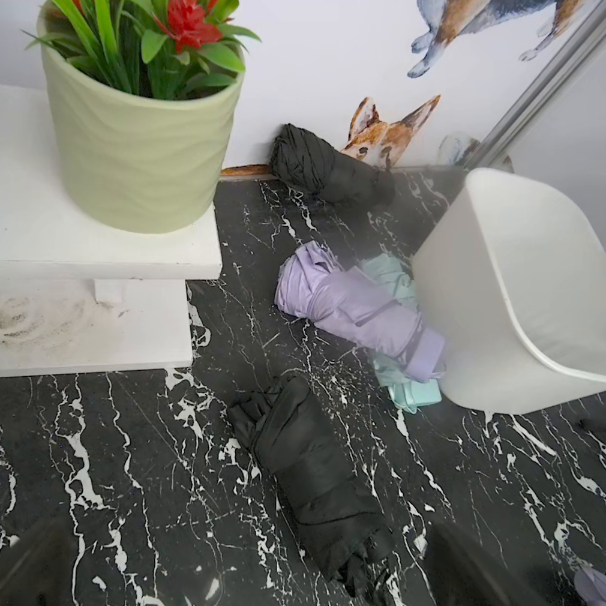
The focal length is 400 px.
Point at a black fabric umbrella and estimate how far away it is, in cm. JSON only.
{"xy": [280, 422], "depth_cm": 33.8}
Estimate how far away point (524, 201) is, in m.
0.46
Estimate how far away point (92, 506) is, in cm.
32.1
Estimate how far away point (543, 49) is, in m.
0.58
